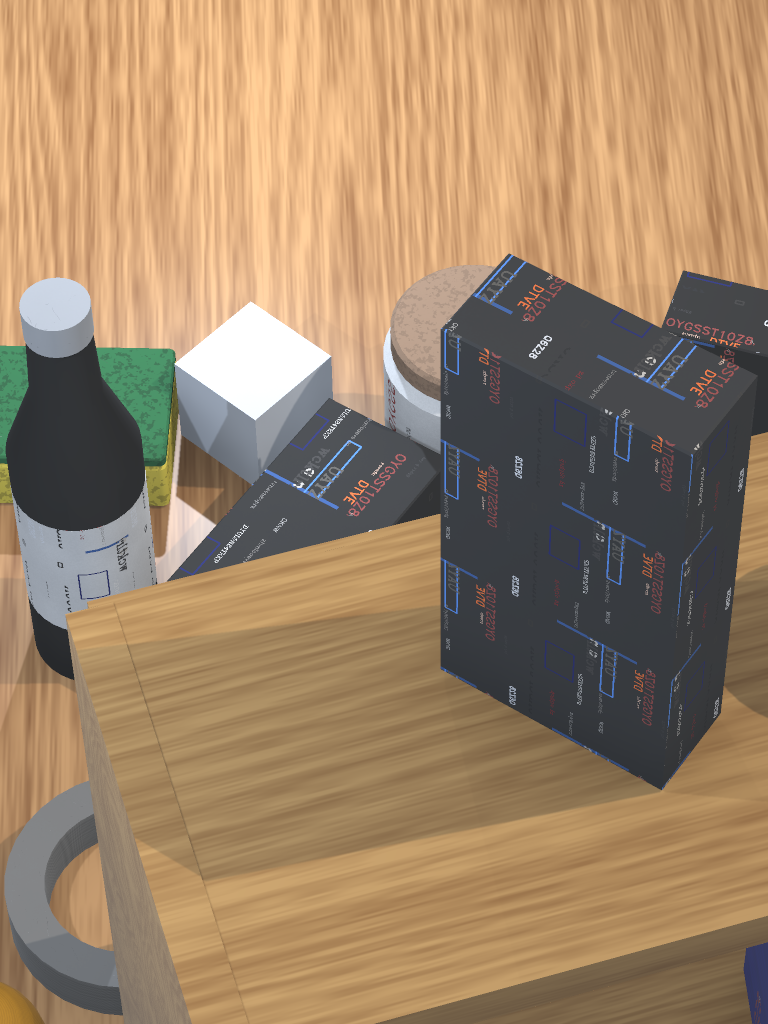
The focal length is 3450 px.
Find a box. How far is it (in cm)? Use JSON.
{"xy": [589, 516], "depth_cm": 110.7}
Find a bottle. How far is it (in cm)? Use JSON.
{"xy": [74, 472], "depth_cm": 149.2}
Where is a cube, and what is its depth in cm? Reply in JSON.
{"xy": [250, 390], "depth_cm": 164.6}
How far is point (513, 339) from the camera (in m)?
1.082
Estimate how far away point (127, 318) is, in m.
1.747
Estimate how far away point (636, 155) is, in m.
1.813
